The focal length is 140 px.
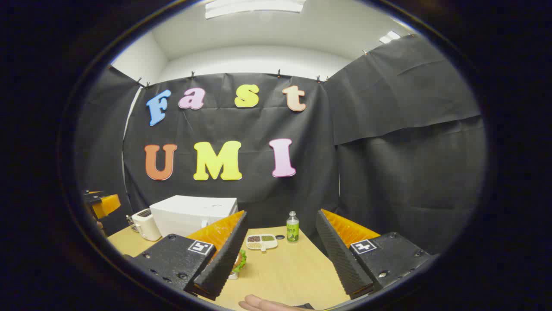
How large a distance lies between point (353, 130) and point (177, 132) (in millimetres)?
1270

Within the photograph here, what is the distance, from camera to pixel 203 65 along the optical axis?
0.883 m

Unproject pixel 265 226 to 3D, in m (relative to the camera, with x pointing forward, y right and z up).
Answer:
(0.936, -0.092, -0.586)

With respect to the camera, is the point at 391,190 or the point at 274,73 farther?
the point at 274,73

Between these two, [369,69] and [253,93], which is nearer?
[369,69]

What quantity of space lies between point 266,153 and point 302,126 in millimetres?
366

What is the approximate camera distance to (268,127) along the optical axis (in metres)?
1.010

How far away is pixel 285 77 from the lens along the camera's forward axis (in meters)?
1.123

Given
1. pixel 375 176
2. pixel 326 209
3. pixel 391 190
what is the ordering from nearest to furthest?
1. pixel 391 190
2. pixel 375 176
3. pixel 326 209

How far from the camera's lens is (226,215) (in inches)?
19.58

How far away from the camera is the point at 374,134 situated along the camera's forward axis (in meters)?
0.662

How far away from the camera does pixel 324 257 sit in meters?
0.445

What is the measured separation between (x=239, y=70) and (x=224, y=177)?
1089 mm

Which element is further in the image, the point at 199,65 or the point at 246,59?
the point at 246,59

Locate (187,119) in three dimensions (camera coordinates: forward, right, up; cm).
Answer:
(85.1, -68.2, 33.7)

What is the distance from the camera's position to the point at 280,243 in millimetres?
600

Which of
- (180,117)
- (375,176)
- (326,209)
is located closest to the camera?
(375,176)

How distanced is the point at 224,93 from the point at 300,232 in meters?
1.248

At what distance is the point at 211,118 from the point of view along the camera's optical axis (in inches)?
35.96

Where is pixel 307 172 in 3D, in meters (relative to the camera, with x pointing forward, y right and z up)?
(1.041, 0.231, -0.124)

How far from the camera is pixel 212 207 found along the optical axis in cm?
57.3

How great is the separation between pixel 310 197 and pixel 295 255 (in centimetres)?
57.5

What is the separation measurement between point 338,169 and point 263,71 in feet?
3.988
